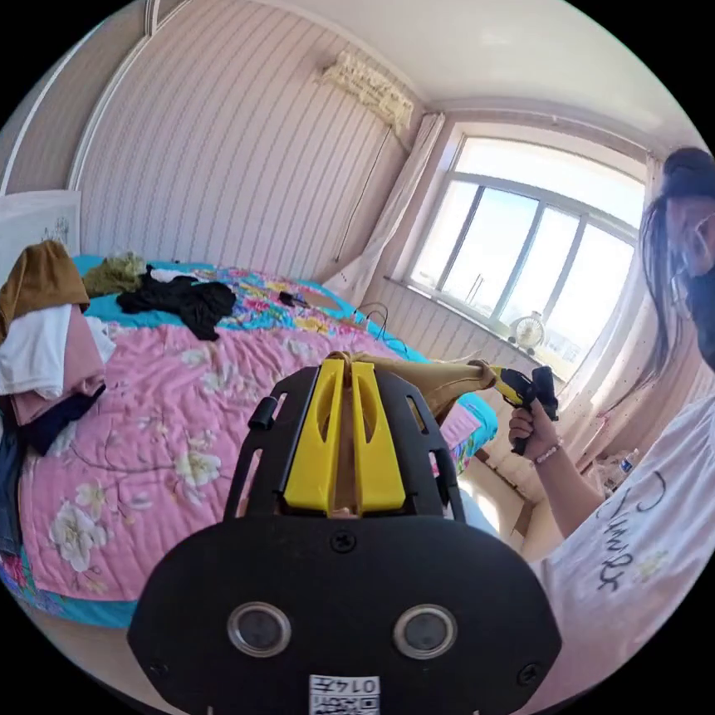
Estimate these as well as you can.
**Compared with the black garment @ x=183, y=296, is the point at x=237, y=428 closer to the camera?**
Yep.

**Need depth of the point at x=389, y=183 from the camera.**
Looks like 1.979 m.

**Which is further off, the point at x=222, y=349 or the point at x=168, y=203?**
The point at x=168, y=203 is the farther one.

